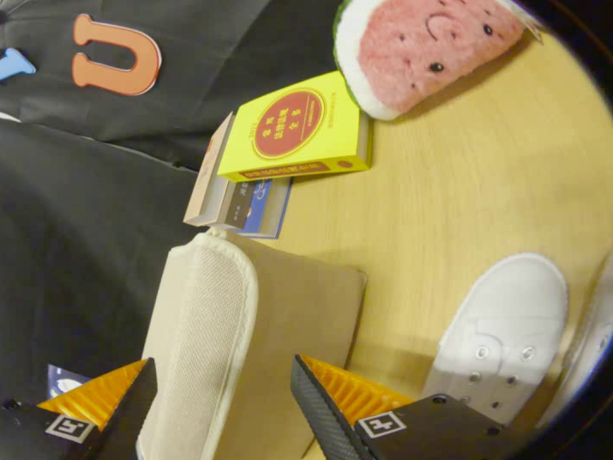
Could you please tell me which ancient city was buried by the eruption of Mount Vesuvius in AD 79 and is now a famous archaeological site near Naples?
That city was Pompeii.
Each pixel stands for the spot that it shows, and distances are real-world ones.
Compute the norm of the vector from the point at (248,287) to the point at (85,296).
88.5 cm.
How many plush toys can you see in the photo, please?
Just one plush toy.
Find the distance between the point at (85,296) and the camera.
67.1 cm.
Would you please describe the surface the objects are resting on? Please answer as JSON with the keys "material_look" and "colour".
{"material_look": "wood", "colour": "light brown"}
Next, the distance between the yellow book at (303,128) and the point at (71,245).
85.4 cm.
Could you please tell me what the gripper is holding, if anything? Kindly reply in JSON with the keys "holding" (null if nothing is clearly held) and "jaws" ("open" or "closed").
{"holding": null, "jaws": "open"}
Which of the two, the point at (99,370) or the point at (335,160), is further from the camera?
The point at (99,370).
